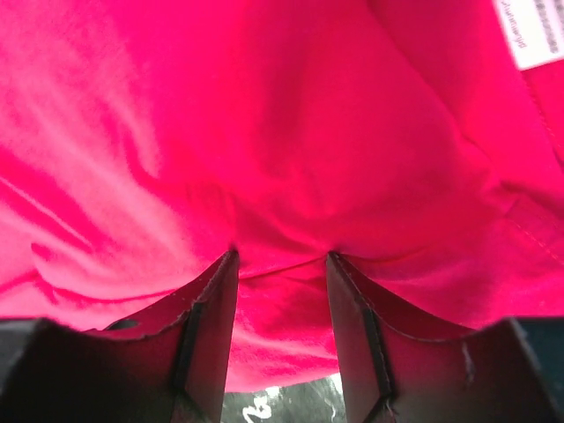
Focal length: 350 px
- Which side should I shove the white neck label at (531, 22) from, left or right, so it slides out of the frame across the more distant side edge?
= right
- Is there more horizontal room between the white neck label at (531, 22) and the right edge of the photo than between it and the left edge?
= no
